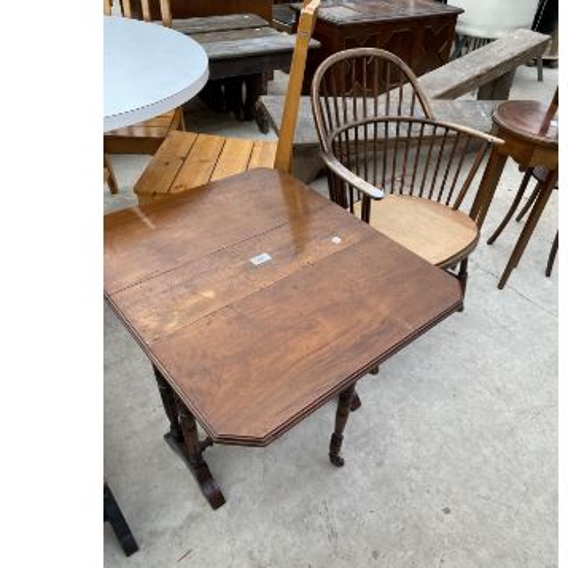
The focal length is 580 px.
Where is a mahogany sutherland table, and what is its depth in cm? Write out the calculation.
Location: (263, 306)
Edge pixels: (110, 303), (454, 309)
Size in the image = sqrt((454 - 110)^2 + (309 - 303)^2) = 344 px
Real size: about 62.0 cm
Distance = focal length * real size / size in the image = 580 * 62.0 / 344 = 104.5 cm
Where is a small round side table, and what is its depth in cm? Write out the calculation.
Location: (525, 151)
Edge pixels: (500, 288), (532, 102)
Size in the image = sqrt((532 - 500)^2 + (288 - 102)^2) = 189 px
Real size: about 53.0 cm
Distance = focal length * real size / size in the image = 580 * 53.0 / 189 = 162.6 cm
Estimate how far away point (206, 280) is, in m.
1.067
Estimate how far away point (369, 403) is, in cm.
154.9
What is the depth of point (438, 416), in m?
1.529
